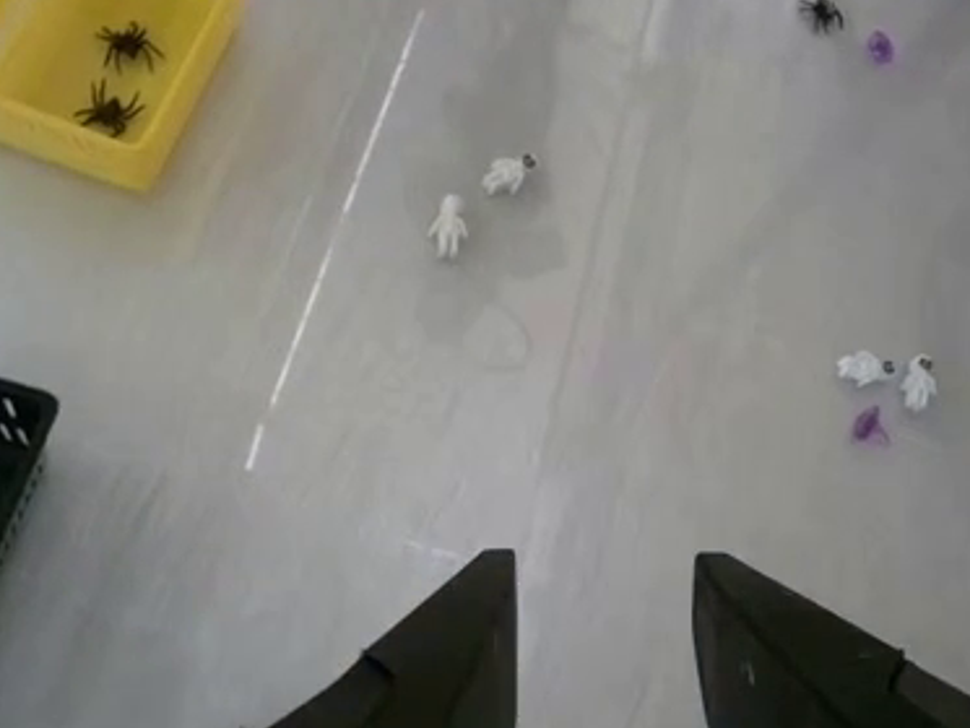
(1) Swinging the camera left or right: which one points it more at the small purple trinket seen at <869, 422>?
Solution: Right.
(2) Coming at the small purple trinket seen at <869, 422> from the side nearest the gripper: is that from the right or left in the image?
Solution: Left.
